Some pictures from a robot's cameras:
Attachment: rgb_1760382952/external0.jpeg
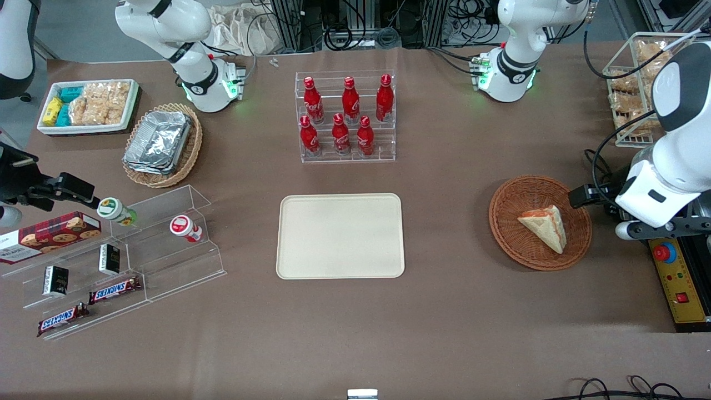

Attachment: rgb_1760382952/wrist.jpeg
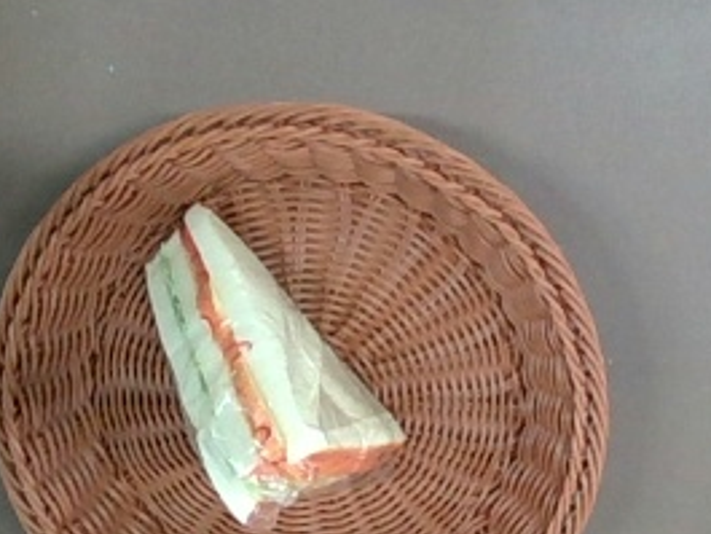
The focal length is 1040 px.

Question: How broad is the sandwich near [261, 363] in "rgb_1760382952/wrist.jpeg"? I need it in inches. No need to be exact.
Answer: Around 3 inches.

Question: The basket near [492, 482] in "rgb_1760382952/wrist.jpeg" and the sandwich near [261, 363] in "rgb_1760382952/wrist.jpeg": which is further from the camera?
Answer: The basket.

